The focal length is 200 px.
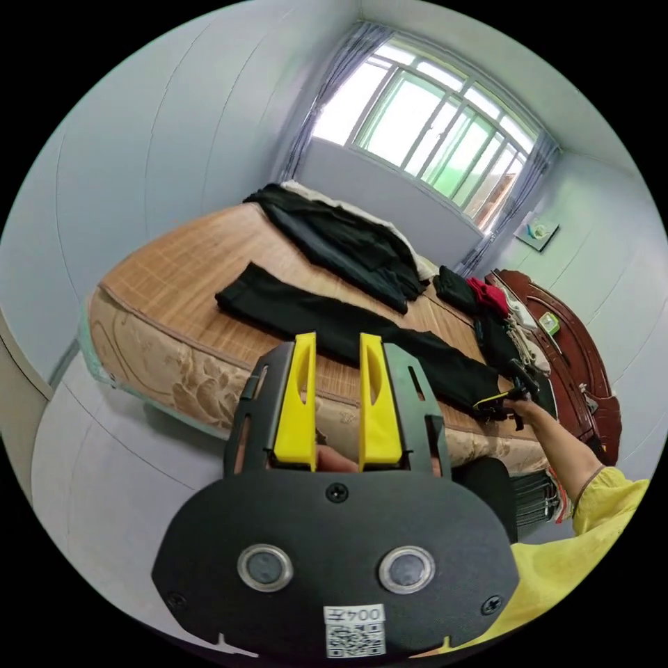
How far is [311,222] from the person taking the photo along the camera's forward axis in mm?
967

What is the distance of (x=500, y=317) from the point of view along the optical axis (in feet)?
4.041

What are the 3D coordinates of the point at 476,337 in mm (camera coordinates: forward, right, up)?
(1120, 942, 21)

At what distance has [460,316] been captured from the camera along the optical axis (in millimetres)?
1207

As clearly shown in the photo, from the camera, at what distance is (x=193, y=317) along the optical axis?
38.8cm

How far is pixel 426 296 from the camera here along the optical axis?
114.0 centimetres

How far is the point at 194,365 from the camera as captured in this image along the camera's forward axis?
1.070ft

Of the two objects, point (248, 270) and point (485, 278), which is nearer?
point (248, 270)

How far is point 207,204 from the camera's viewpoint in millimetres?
1313

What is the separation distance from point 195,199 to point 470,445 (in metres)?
2.311

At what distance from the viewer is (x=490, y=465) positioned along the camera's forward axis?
0.451 m

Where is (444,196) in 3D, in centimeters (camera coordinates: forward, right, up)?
(209.2, 154.4, 204.4)

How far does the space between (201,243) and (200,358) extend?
481 mm

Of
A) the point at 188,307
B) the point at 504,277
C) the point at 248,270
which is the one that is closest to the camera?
the point at 188,307

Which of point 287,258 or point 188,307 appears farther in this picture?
point 287,258

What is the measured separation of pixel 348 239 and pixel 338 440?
920 millimetres

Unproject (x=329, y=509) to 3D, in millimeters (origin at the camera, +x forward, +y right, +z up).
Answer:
(43, -2, -47)

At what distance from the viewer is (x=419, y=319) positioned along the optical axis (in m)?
0.877

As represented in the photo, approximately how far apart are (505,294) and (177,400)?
7.160ft

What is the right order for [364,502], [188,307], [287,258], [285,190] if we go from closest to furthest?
[364,502] → [188,307] → [287,258] → [285,190]

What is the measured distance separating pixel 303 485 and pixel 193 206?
6.580 feet

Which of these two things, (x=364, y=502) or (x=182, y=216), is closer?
(x=364, y=502)

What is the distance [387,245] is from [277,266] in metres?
0.659
